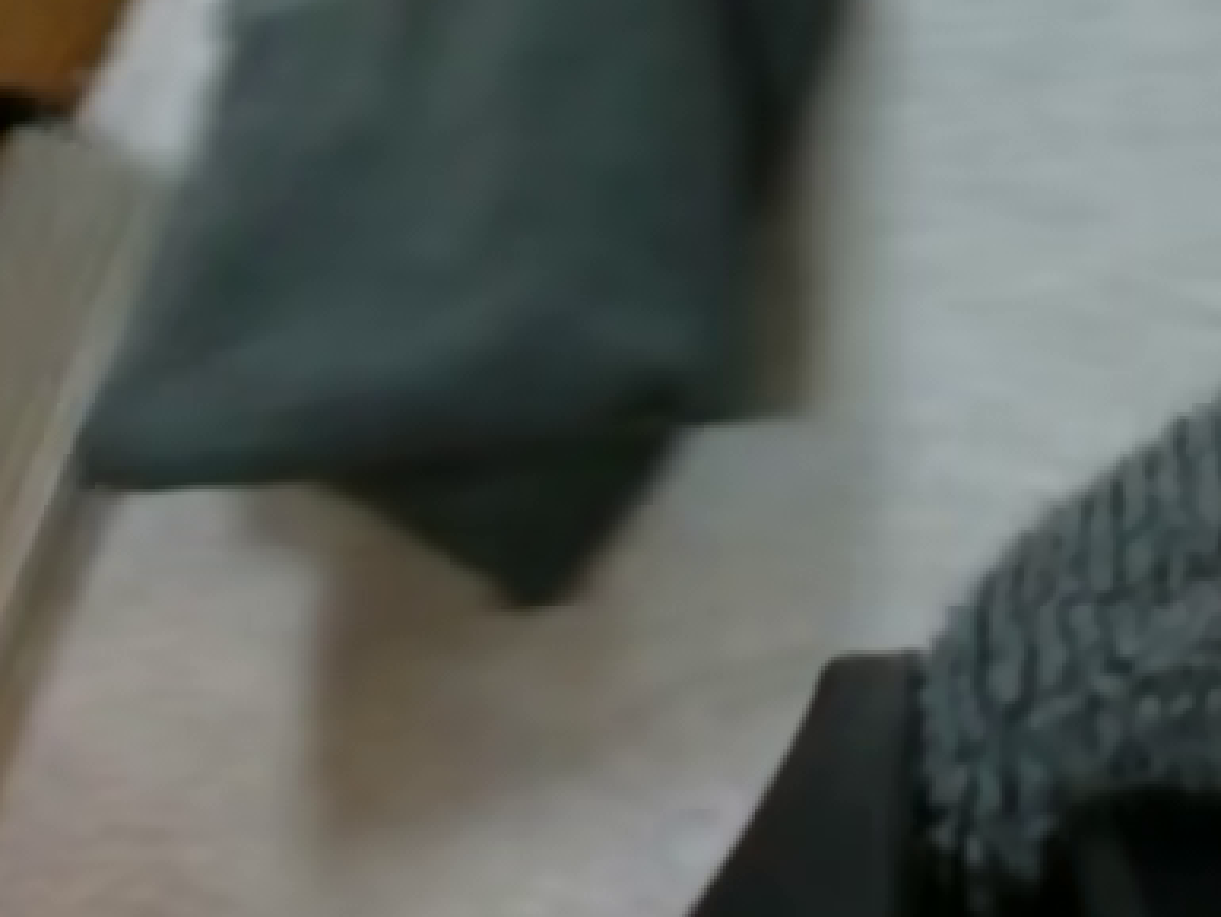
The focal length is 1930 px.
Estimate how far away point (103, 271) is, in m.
0.483
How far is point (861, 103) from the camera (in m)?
0.357
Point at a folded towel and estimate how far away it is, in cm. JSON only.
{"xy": [474, 191], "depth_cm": 33.0}
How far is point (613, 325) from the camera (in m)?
0.324
